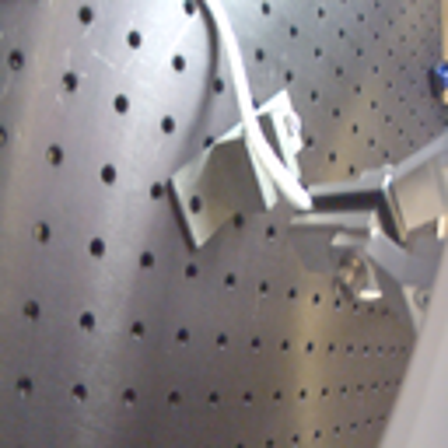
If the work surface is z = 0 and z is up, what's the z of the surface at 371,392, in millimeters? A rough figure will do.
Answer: approx. 0 mm
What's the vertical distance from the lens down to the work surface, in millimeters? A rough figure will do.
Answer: approx. 155 mm
